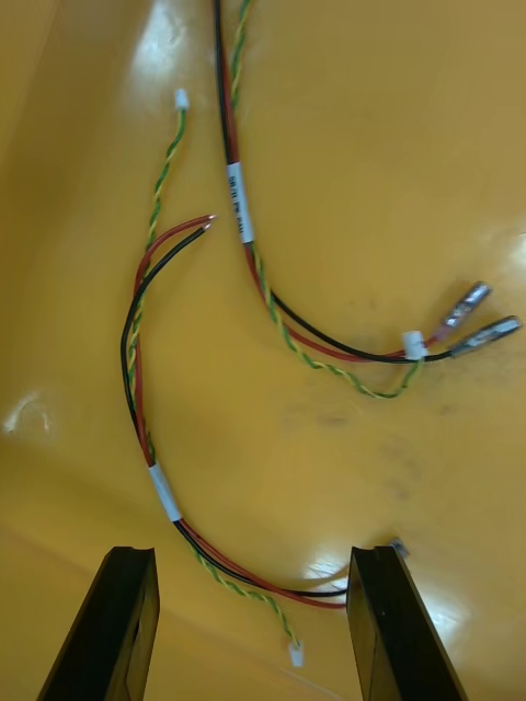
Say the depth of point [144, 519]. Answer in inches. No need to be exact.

7 in

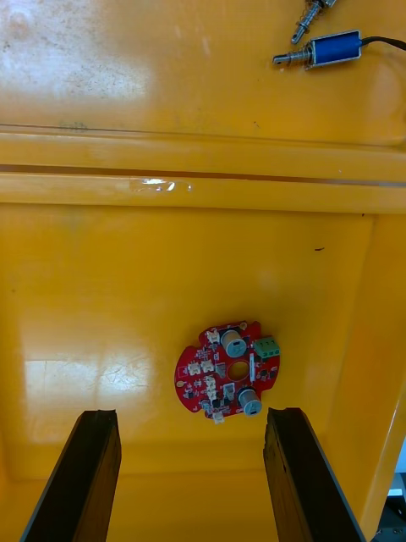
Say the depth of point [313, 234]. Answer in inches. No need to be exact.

10 in

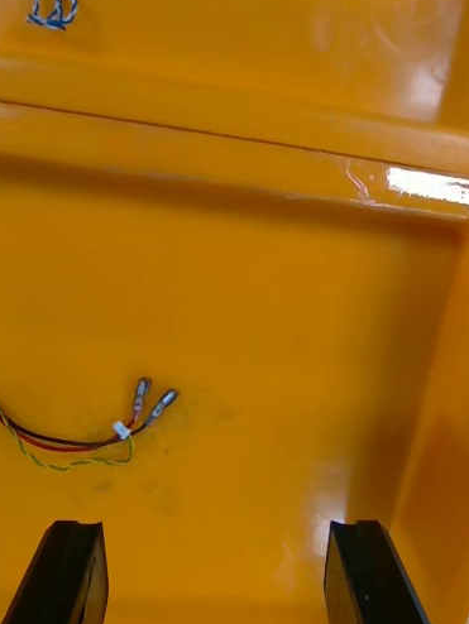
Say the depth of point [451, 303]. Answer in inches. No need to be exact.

10 in

